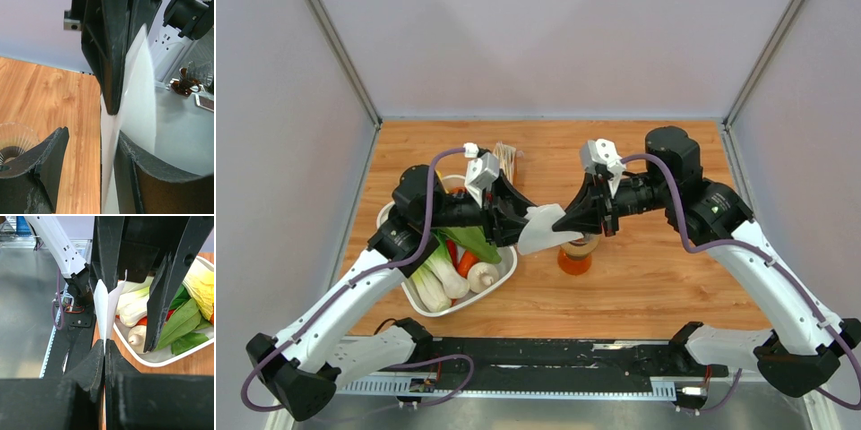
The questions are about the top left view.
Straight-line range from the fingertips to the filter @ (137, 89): 51 mm.
